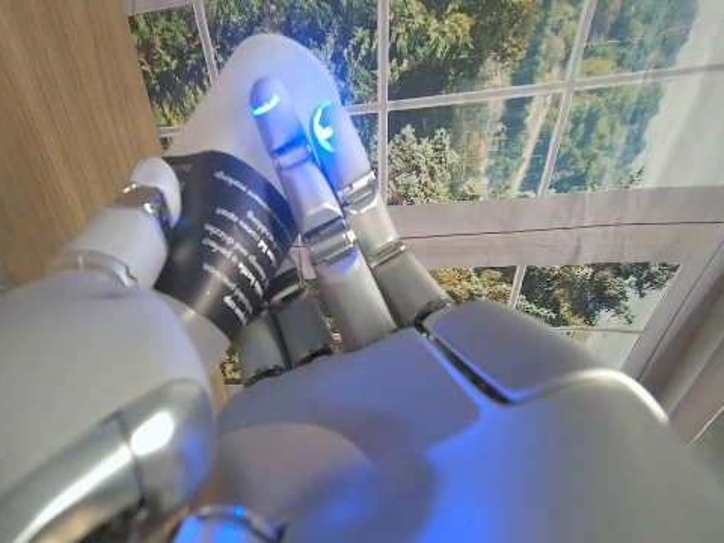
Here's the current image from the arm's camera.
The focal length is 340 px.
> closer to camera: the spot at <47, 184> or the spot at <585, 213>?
spot at <47, 184>
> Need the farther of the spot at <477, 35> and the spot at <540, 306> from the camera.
spot at <540, 306>
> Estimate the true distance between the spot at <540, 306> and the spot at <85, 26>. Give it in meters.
0.654
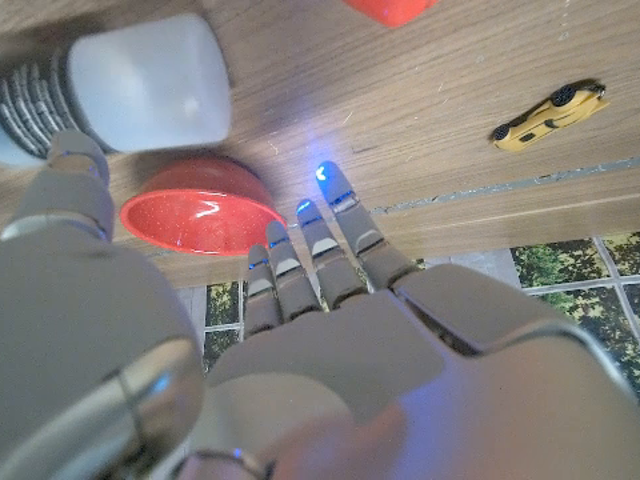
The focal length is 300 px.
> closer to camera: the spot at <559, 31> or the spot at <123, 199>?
spot at <559, 31>
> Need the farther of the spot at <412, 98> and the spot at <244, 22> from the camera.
spot at <412, 98>
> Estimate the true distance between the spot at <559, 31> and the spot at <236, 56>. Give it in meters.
0.197
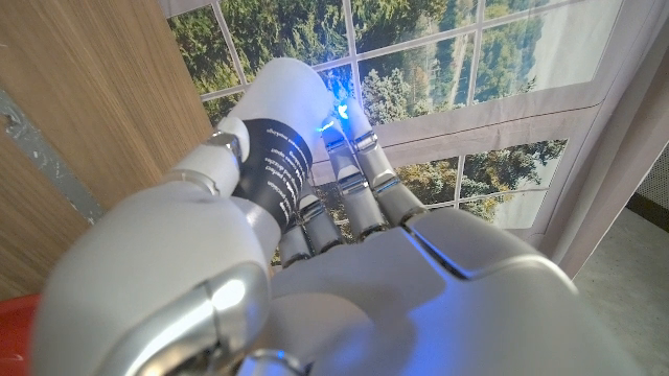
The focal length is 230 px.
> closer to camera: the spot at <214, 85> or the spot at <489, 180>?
spot at <214, 85>
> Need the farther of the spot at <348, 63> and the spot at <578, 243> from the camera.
spot at <578, 243>
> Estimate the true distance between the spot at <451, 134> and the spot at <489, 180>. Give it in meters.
0.154
